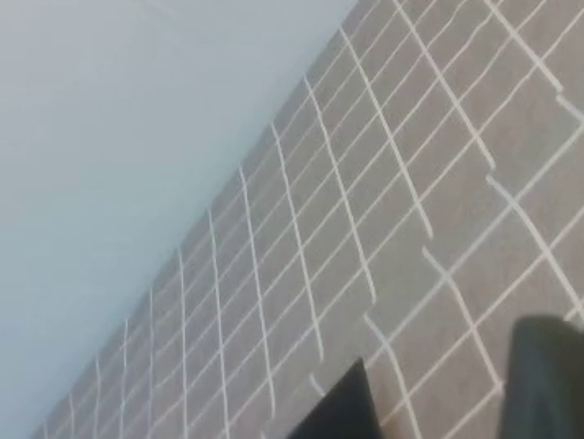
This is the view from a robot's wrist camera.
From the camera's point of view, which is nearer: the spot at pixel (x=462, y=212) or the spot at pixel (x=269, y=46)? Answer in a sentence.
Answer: The spot at pixel (x=462, y=212) is nearer.
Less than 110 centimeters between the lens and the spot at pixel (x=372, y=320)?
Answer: Yes.
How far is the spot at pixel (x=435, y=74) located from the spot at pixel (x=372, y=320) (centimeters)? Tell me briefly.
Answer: ~16.5 centimeters
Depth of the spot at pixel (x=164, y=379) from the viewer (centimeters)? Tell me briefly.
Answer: About 74.7 centimeters.
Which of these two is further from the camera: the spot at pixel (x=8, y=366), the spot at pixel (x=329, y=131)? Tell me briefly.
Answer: The spot at pixel (x=8, y=366).
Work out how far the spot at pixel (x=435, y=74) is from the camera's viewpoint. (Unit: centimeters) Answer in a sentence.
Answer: Its depth is about 60.3 centimeters.
